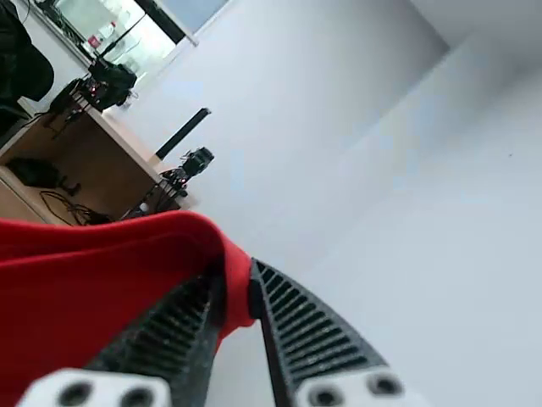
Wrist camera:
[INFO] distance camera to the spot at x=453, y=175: 1.30 m
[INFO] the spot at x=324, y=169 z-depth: 2.05 m
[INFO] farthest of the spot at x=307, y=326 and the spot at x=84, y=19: the spot at x=84, y=19
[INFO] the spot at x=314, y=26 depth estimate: 2.20 m
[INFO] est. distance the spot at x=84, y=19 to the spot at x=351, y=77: 1.57 m
